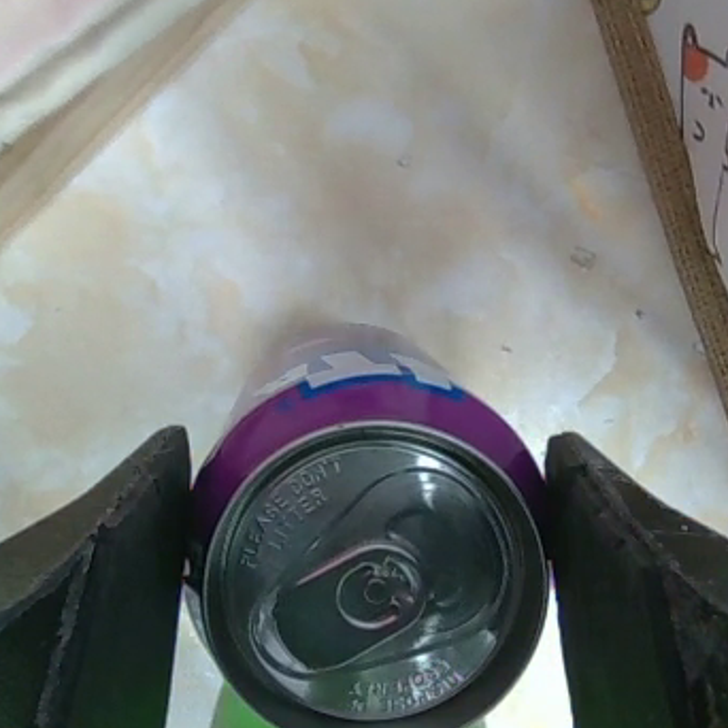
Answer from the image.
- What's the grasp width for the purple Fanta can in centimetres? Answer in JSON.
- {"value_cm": 5.8}
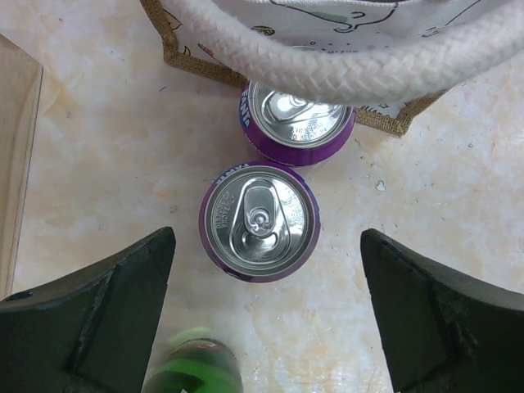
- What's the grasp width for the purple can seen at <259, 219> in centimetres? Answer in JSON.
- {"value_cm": 6.1}
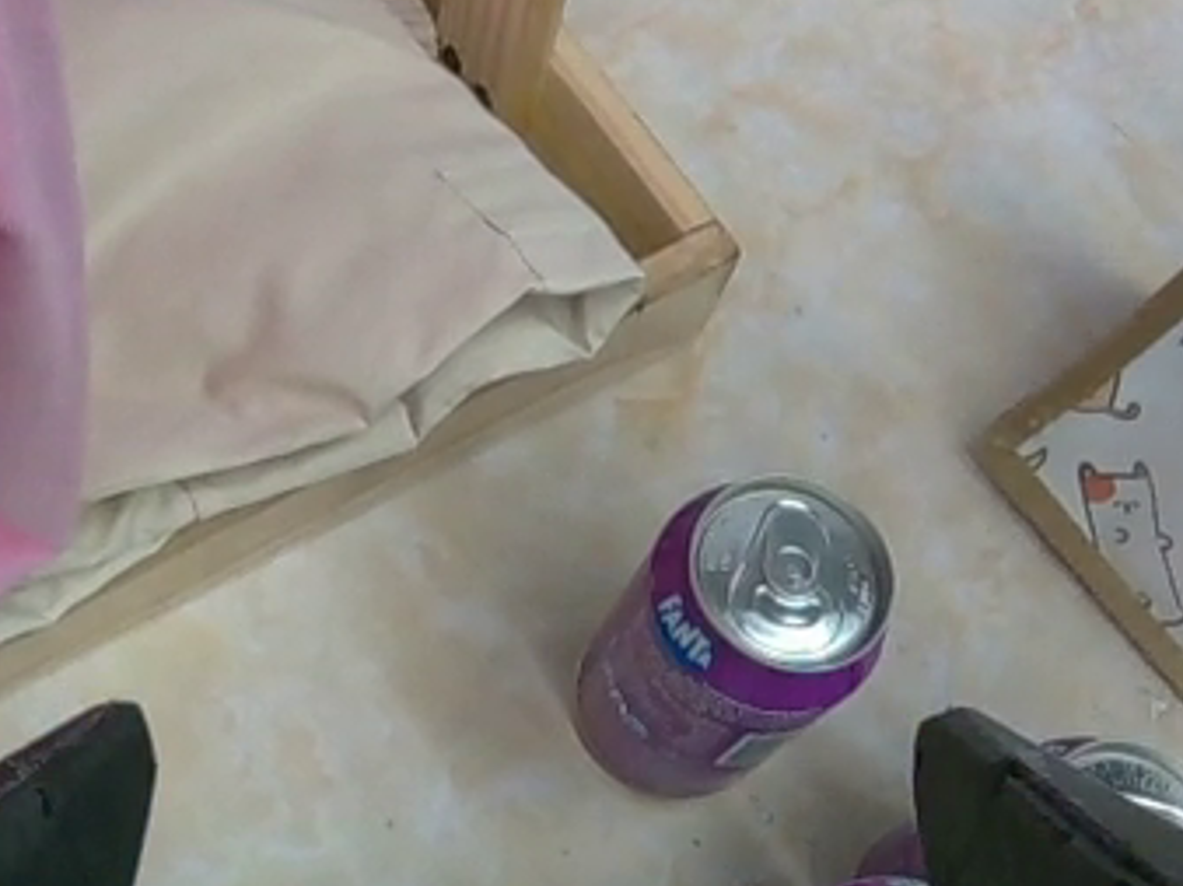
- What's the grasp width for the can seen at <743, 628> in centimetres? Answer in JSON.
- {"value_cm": 6.0}
